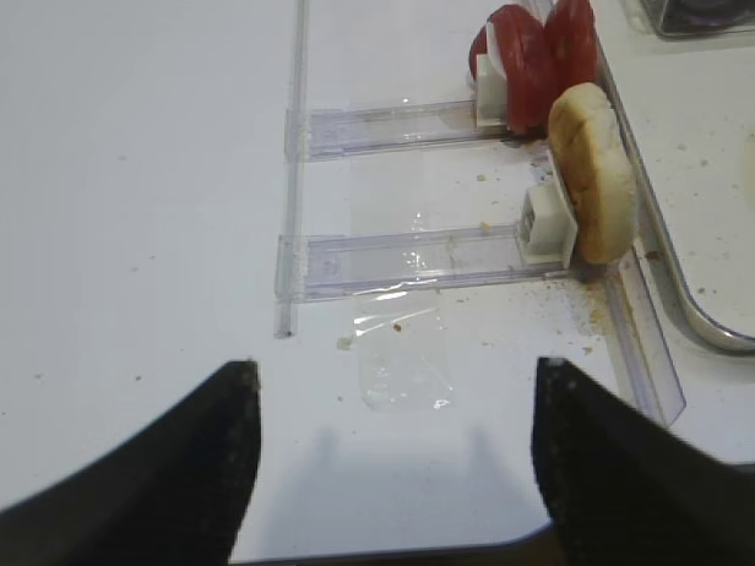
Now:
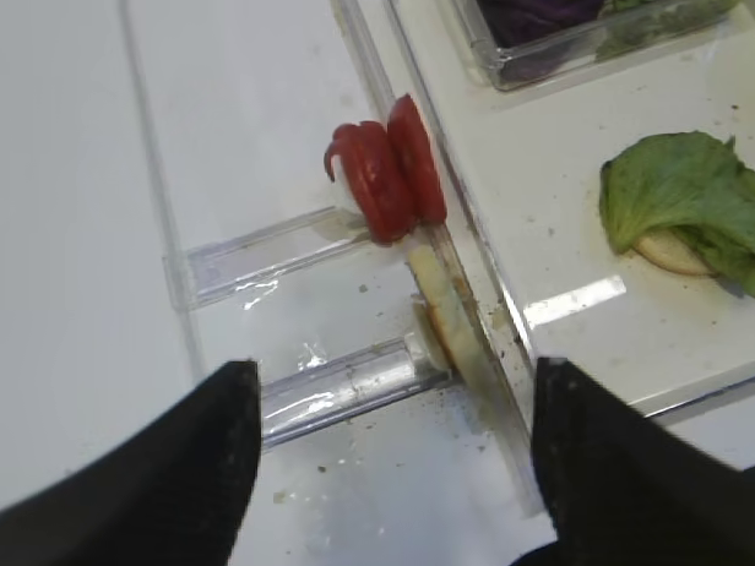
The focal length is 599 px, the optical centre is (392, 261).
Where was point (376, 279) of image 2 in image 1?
[497, 173]
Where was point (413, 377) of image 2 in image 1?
[520, 264]
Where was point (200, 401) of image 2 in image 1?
on the gripper
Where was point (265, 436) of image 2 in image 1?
[344, 285]
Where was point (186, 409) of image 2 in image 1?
on the gripper
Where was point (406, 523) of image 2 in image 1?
[482, 404]
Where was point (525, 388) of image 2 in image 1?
[650, 302]
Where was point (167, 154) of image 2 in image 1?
[315, 39]
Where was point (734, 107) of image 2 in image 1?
out of view
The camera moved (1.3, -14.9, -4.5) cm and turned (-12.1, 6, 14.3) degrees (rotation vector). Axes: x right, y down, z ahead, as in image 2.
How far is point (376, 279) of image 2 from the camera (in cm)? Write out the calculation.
Match in image 1: (497, 173)
Lens distortion: small
With the camera's turn undone = (497, 173) rotated by (12.1, -6, -14.3) degrees = (396, 24)
Disparity in y = 24 − 279 = -255 px
Pixels from centre = 24 − 261 = -237 px
Depth = (focal length × move down − pixels from centre × move ahead) / disparity = (599 × (-14.9) − (-237) × (-4.5)) / (-255) = (-8925.1 − 1066.5) / (-255) = -9991.6 / (-255) = 39.2 cm
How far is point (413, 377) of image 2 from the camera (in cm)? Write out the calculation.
Match in image 1: (520, 264)
Lens distortion: small
With the camera's turn undone = (520, 264) rotated by (12.1, -6, -14.3) degrees = (439, 113)
Disparity in y = 113 − 377 = -264 px
Pixels from centre = 113 − 261 = -148 px
Depth = (focal length × move down − pixels from centre × move ahead) / disparity = (599 × (-14.9) − (-148) × (-4.5)) / (-264) = (-8925.1 − 666) / (-264) = -9591.1 / (-264) = 36.3 cm
